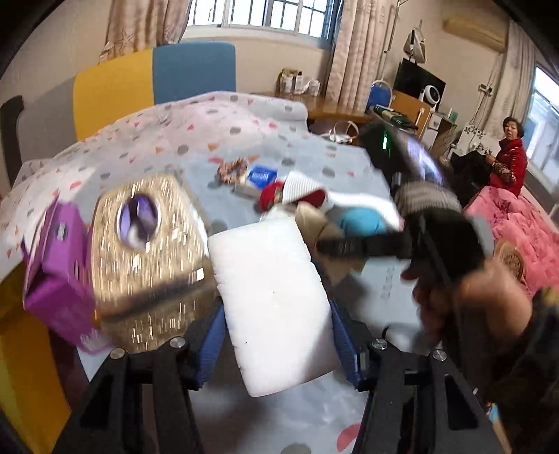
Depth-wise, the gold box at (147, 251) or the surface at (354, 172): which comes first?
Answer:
the gold box at (147, 251)
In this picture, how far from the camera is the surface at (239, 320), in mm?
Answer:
107 mm
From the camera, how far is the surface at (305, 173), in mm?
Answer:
451 mm
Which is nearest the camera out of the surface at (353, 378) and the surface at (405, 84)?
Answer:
the surface at (353, 378)
